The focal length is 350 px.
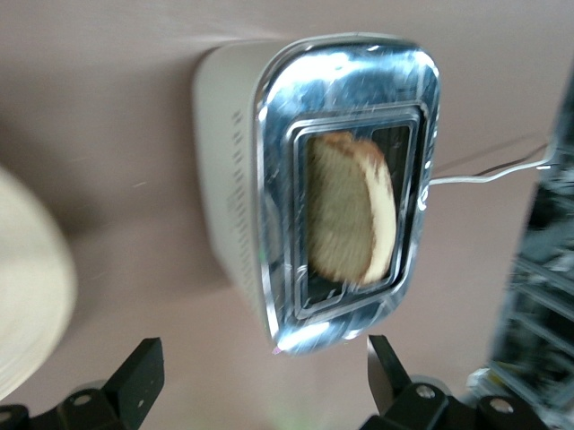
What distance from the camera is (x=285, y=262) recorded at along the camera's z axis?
24.6 cm

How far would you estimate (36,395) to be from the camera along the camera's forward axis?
0.39m

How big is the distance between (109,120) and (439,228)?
534mm

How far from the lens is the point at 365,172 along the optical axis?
20.4 cm

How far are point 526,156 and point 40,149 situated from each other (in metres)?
0.76

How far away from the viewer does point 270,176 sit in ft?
0.70

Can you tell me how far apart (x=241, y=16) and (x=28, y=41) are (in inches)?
7.14

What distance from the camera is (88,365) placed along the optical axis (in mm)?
406

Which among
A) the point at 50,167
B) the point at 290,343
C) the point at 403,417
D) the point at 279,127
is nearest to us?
the point at 403,417

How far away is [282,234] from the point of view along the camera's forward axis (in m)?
0.24

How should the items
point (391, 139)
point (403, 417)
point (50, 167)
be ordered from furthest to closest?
point (50, 167) → point (391, 139) → point (403, 417)

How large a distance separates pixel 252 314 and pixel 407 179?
1.017 ft

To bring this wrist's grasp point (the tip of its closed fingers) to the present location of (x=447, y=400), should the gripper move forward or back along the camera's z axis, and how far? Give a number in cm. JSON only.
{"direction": "back", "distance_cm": 6.4}

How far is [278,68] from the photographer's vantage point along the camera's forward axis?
0.20 metres

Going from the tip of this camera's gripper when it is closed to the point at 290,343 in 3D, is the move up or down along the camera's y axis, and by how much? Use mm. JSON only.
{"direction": "down", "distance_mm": 42}

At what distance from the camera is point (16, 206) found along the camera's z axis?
0.28 metres

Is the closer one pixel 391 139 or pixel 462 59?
pixel 391 139

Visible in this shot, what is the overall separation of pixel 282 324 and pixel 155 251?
19.4cm

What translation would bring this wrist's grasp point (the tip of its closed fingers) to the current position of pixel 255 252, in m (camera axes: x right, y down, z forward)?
(-0.013, -0.035, 0.081)

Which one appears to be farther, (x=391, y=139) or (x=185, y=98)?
(x=185, y=98)

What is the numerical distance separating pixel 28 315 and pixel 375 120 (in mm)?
356

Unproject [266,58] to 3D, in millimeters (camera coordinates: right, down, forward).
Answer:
(-13, -93, 203)

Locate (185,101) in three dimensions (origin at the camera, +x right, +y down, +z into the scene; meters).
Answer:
(-0.103, -0.114, 0.342)

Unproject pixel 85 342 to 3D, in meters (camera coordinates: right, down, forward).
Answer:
(-0.233, 0.145, 0.394)

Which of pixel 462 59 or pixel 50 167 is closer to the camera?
pixel 50 167

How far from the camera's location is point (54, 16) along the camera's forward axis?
27.5 centimetres

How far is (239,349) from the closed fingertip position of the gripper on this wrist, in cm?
37.0
